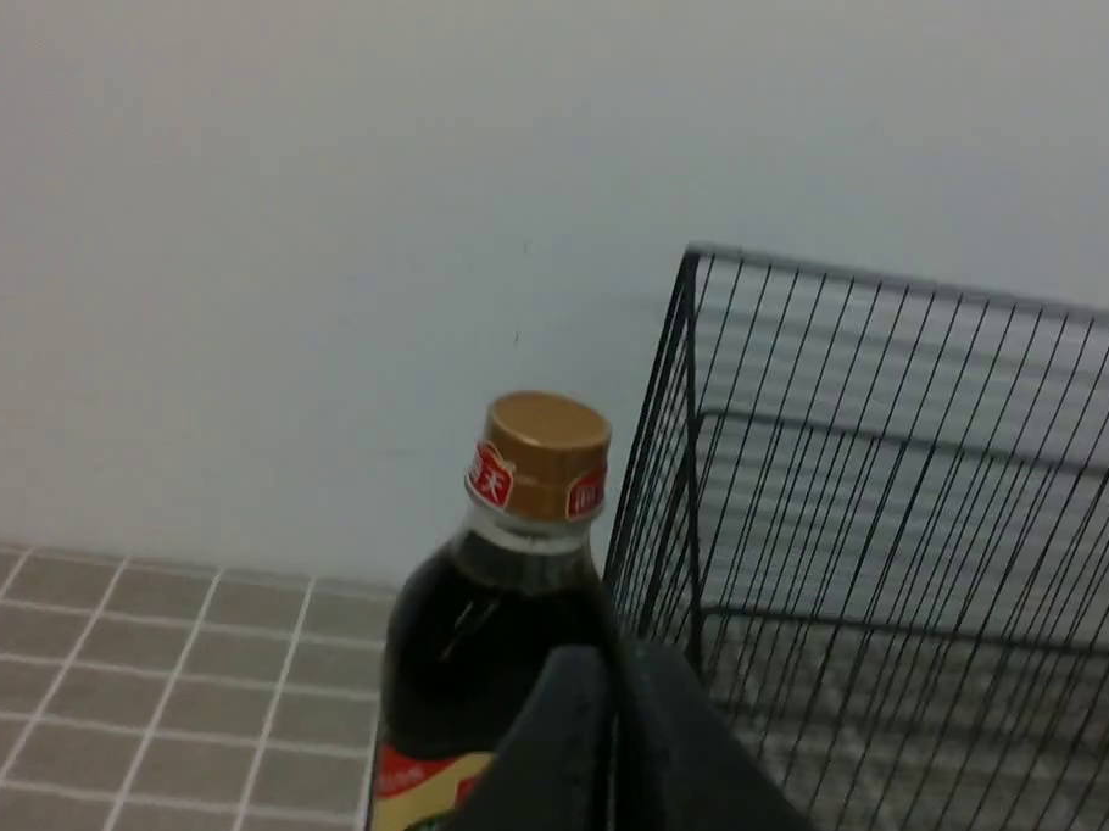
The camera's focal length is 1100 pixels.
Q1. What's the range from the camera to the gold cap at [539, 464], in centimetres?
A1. 27.3 cm.

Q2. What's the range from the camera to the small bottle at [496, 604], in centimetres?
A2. 29.0 cm.

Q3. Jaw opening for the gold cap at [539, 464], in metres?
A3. 0.033 m.

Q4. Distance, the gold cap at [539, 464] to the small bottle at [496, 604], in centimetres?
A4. 4.3 cm.

